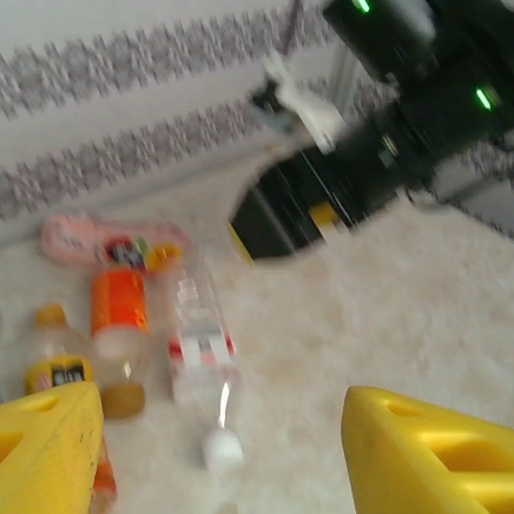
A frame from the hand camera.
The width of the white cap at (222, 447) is 3 cm.
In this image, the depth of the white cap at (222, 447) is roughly 39 cm.
